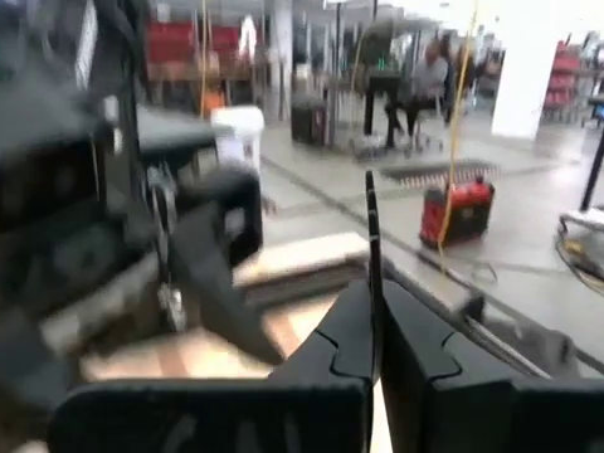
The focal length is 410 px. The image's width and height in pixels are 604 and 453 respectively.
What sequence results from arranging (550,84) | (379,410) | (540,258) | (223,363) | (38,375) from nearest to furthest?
(38,375)
(379,410)
(223,363)
(540,258)
(550,84)

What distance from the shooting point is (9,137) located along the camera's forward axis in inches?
5.95

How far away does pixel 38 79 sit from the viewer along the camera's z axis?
0.578ft

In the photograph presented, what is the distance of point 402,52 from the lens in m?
4.52

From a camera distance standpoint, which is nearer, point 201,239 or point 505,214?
point 201,239

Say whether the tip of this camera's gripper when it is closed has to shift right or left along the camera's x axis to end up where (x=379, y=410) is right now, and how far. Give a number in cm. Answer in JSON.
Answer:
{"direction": "right", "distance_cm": 6.6}

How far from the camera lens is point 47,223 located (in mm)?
169

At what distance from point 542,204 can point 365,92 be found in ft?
7.48

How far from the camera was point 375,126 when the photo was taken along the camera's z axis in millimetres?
4904

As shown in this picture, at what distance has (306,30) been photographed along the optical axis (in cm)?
479.1

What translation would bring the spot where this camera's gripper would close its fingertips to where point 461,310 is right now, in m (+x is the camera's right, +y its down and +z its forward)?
(0.205, 0.099, 0.449)

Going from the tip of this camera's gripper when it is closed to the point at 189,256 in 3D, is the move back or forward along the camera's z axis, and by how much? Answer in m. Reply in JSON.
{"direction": "forward", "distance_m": 0.079}

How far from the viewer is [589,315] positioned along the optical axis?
6.748 ft

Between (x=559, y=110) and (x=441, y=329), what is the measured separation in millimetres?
6073

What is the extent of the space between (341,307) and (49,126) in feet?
0.45

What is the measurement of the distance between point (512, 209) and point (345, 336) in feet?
12.94

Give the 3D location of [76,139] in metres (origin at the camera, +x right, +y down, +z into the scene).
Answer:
(-0.085, -0.033, 0.161)

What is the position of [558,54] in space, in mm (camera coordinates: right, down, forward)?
(3116, -2094, 4703)

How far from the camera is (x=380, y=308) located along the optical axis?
0.282 feet

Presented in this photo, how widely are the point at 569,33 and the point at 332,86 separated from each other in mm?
2890

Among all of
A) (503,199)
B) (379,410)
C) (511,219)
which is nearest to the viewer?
(379,410)

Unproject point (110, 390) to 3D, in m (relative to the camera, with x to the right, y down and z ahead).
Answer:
(-0.016, 0.014, 0.036)

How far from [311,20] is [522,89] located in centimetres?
275.5

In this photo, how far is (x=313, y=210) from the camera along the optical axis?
3.56 meters

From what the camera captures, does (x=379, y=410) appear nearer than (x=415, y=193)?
Yes

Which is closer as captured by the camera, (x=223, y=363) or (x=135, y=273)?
(x=135, y=273)

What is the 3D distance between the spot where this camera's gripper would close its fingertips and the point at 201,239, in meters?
0.11
